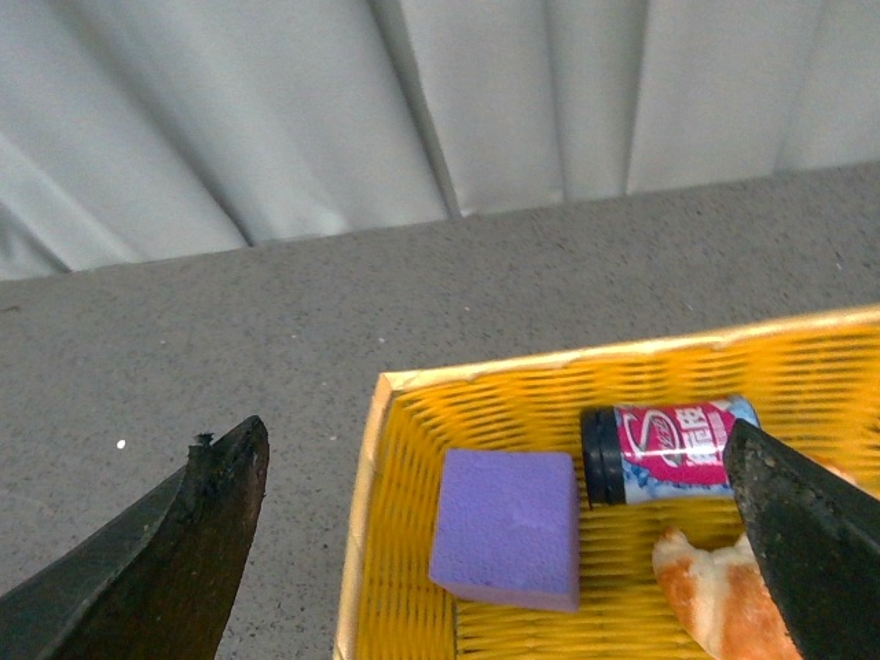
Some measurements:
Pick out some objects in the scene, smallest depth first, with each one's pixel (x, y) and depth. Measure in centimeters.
1. orange and white toy: [721, 597], 21.7 cm
2. purple cube: [508, 530], 22.7 cm
3. yellow bin: [811, 381], 26.2 cm

